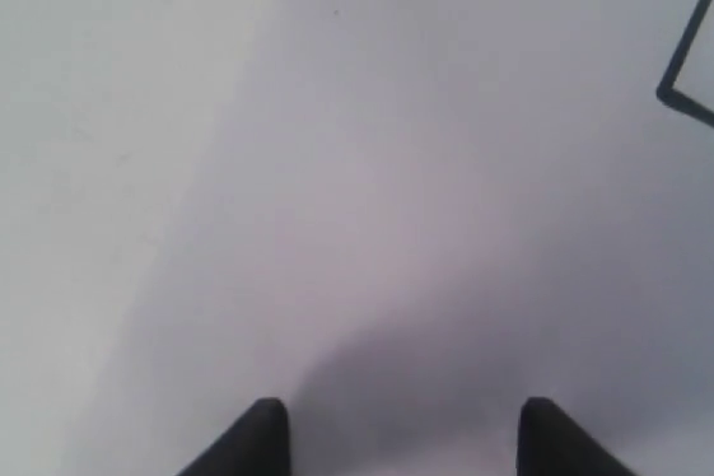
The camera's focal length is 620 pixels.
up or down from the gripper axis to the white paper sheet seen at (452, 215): up
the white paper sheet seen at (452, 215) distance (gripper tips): 0.046 metres
